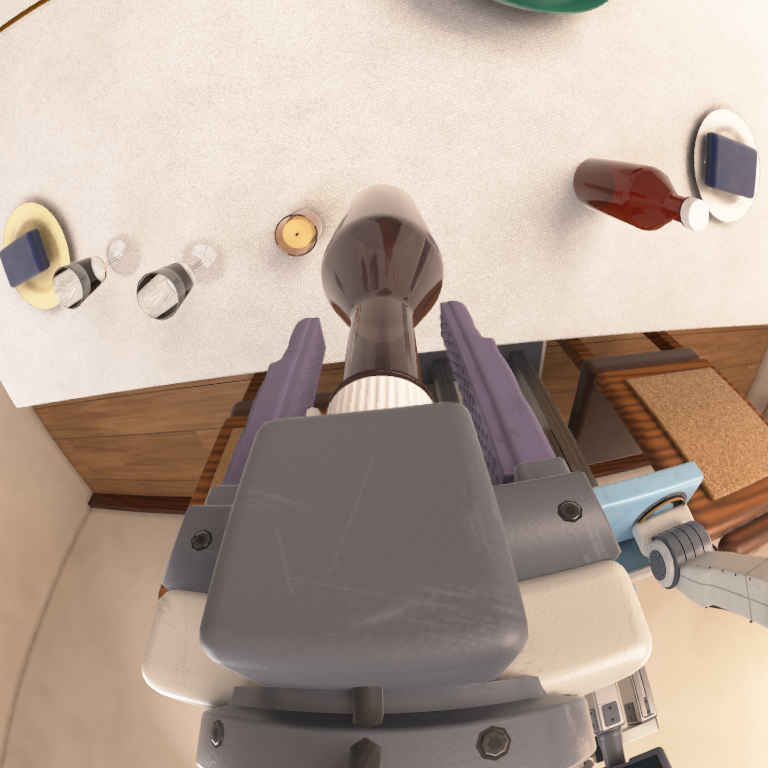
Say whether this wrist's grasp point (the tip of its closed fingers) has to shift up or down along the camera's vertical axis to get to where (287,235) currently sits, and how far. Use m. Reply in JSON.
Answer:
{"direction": "up", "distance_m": 0.205}

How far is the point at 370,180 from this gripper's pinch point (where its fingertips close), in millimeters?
474

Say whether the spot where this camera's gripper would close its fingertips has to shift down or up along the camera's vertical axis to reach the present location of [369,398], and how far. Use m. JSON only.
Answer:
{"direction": "down", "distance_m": 0.031}

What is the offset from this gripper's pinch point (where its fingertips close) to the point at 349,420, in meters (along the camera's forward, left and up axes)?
(-0.117, 0.003, -0.032)

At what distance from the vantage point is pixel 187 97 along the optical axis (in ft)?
1.374

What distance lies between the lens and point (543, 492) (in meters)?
0.060

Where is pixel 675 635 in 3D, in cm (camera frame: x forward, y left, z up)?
(108.2, -141.7, -122.3)

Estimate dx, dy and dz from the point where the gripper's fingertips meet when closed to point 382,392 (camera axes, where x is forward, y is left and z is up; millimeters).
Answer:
(-68, -1, -29)

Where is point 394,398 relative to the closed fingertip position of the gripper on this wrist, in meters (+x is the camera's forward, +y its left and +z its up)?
(-0.070, -0.004, -0.031)

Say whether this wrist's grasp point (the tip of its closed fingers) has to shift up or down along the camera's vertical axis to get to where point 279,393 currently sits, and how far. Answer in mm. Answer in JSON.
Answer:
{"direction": "down", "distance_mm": 30}

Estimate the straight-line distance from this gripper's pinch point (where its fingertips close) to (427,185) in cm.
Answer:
48.1

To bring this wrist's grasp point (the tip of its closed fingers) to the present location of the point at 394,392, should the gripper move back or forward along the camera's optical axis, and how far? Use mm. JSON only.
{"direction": "back", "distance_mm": 68}

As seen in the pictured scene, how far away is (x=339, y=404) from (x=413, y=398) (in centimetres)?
2.0

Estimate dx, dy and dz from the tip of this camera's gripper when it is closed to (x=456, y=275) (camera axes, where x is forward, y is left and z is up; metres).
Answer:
(0.464, -0.131, 0.167)

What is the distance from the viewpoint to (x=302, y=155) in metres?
0.502

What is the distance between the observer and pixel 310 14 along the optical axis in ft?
1.168

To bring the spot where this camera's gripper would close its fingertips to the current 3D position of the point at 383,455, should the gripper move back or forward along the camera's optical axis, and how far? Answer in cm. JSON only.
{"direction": "back", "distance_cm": 12.3}

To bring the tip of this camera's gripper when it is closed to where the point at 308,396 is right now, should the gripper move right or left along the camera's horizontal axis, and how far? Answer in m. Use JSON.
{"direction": "left", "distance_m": 0.026}
